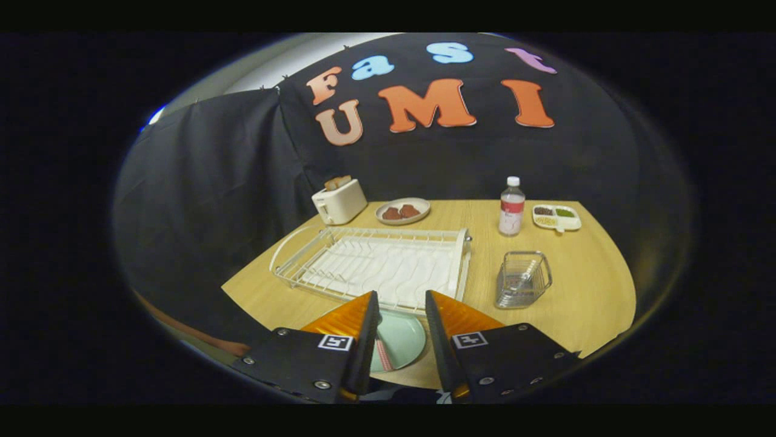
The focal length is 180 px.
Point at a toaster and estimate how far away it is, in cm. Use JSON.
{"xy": [338, 201], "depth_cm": 63.7}
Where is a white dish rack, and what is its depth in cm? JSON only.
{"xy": [376, 263], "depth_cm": 44.9}
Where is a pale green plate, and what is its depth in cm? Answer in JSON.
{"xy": [402, 340], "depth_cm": 24.4}
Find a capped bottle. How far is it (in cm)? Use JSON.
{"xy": [512, 207], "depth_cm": 36.5}
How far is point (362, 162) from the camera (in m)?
0.793
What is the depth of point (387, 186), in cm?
80.4
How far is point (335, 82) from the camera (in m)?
0.591
